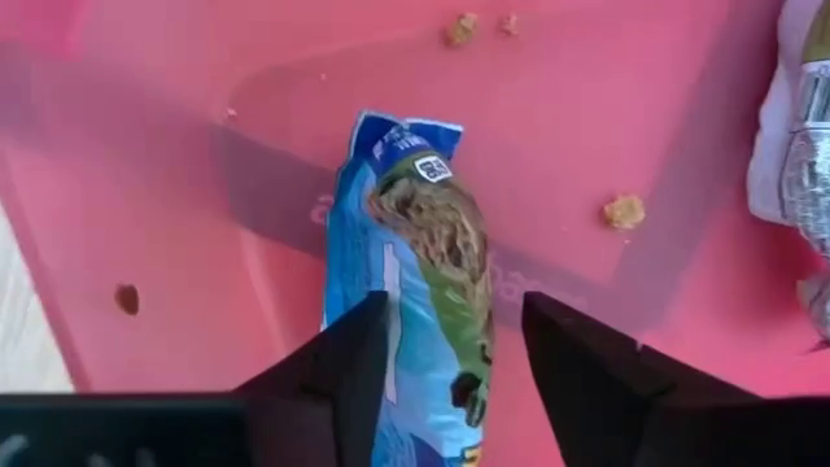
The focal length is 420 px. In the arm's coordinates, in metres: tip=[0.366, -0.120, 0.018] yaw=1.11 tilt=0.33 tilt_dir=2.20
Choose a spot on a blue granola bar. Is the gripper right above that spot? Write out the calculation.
Blue granola bar: at (413, 278)
Spot straight below the gripper: (457, 307)
Error right in the image ~ -0.013 m
Error up in the image ~ 0.009 m
Image right, in the arm's axes = (cos(yaw), sin(yaw)) = (cos(1.11), sin(1.11)) = (0.445, 0.896)
Image up, in the arm's axes = (-sin(yaw), cos(yaw)) = (-0.896, 0.445)
Move = error right * image right + error up * image up = -0.013 * (0.445, 0.896) + 0.009 * (-0.896, 0.445) = (-0.014, -0.008) m
New position = tip + move = (0.366, -0.120) + (-0.014, -0.008) = (0.352, -0.128) m
Length of the move = sqrt((-0.014)**2 + (-0.008)**2) = 0.016 m
Lined up (within 0.02 m)? 0.016 < 0.02, so yes
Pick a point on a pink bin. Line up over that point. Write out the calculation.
Pink bin: at (157, 156)
Spot straight below the gripper: (457, 307)
Error right in the image ~ -0.080 m
Error up in the image ~ 0.040 m
Image right, in the arm's axes = (cos(yaw), sin(yaw)) = (cos(1.11), sin(1.11)) = (0.445, 0.896)
Image up, in the arm's axes = (-sin(yaw), cos(yaw)) = (-0.896, 0.445)
Move = error right * image right + error up * image up = -0.080 * (0.445, 0.896) + 0.040 * (-0.896, 0.445) = (-0.071, -0.054) m
New position = tip + move = (0.366, -0.120) + (-0.071, -0.054) = (0.295, -0.174) m
Length of the move = sqrt((-0.071)**2 + (-0.054)**2) = 0.089 m
Already lined up (within 0.02 m)? 0.089 >= 0.02, so no
